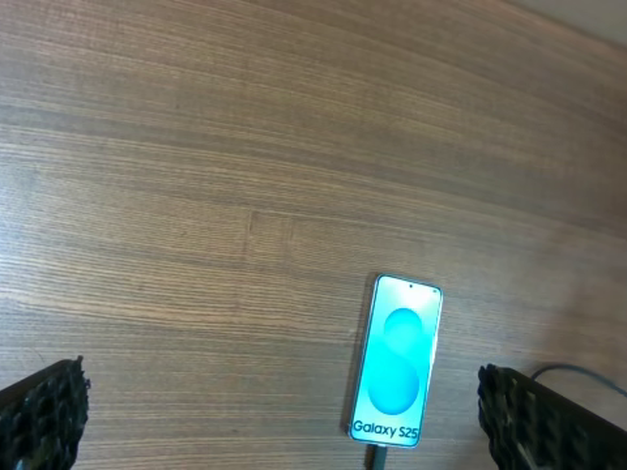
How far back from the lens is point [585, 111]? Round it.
By my estimate, point [585, 111] is 51 centimeters from the camera.
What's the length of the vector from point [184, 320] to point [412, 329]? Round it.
The vector from point [184, 320] to point [412, 329] has a length of 20 centimeters.
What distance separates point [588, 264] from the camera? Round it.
Looking through the camera, point [588, 264] is about 49 centimeters away.
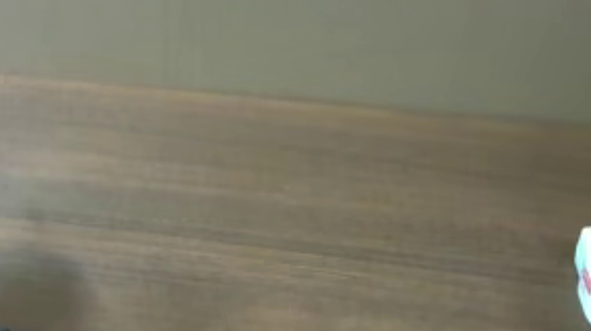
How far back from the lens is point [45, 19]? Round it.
By my estimate, point [45, 19] is 66 centimeters from the camera.
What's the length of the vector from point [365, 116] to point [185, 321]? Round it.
The vector from point [365, 116] to point [185, 321] has a length of 30 centimeters.
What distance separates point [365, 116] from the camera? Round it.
Looking through the camera, point [365, 116] is about 62 centimeters away.
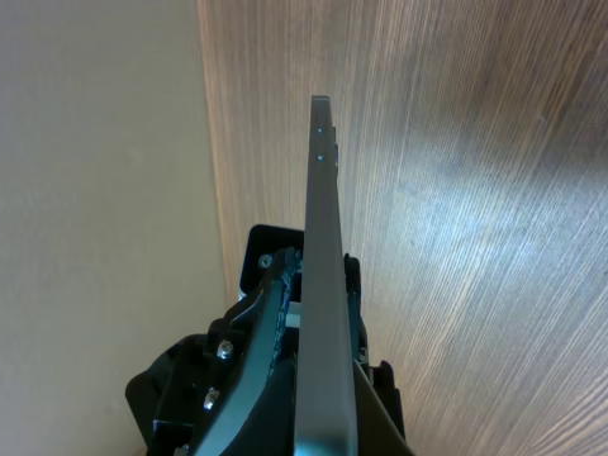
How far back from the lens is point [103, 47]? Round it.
By my estimate, point [103, 47] is 42 centimeters from the camera.
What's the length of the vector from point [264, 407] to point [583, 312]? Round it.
The vector from point [264, 407] to point [583, 312] has a length of 34 centimeters.
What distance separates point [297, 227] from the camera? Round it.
Looking through the camera, point [297, 227] is about 53 centimeters away.
